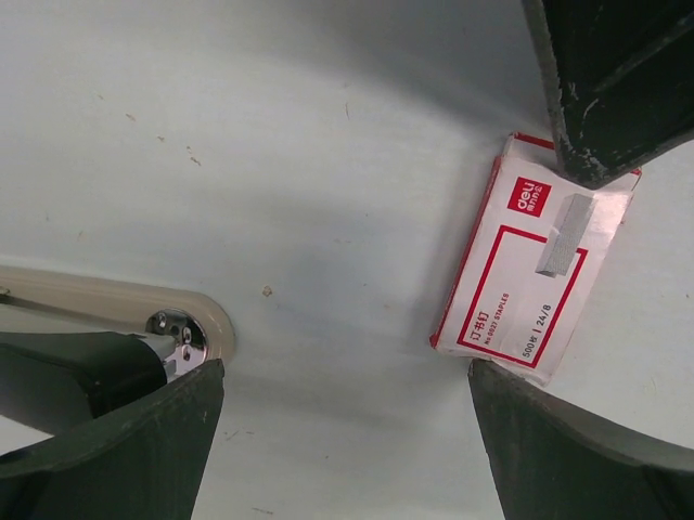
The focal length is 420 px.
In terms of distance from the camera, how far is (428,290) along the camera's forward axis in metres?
0.16

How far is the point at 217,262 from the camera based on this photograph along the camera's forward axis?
17.4cm

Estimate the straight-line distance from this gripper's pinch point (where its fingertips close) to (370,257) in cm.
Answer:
2.3

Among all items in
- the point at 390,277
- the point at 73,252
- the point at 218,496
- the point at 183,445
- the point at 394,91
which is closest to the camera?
the point at 183,445

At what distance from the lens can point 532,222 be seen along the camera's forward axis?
0.432 ft

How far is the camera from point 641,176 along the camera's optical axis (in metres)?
0.13

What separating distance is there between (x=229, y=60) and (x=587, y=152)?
0.385ft

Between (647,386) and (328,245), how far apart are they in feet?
0.41

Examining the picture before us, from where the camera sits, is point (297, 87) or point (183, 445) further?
point (297, 87)

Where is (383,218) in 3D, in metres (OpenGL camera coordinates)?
(0.012, 0.016, -0.152)

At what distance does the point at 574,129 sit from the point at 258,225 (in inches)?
4.35

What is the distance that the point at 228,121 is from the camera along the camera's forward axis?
0.15 metres

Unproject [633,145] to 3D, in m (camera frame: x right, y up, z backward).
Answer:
(0.066, 0.028, -0.098)

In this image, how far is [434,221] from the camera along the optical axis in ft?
0.48

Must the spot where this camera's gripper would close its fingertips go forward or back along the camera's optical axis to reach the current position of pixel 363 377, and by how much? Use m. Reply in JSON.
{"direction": "forward", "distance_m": 0.026}

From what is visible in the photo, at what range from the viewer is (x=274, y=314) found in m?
0.17

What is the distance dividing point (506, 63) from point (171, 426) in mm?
136

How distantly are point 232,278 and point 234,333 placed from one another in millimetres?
25

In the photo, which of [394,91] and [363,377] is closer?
[394,91]

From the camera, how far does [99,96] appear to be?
0.16 meters

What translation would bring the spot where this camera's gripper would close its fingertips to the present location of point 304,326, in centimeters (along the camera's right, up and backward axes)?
(-1.7, -0.8, -2.5)

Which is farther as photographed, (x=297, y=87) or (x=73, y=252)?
(x=73, y=252)

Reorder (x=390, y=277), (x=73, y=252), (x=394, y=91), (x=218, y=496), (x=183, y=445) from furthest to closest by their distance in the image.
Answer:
1. (x=218, y=496)
2. (x=73, y=252)
3. (x=390, y=277)
4. (x=394, y=91)
5. (x=183, y=445)

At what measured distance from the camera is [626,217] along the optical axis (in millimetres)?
133

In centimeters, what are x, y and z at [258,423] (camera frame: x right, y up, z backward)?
(-4.3, -7.5, -19.7)

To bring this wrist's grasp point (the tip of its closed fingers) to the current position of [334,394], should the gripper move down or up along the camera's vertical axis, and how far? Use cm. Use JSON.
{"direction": "down", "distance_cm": 3.9}

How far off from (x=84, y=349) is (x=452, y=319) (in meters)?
0.12
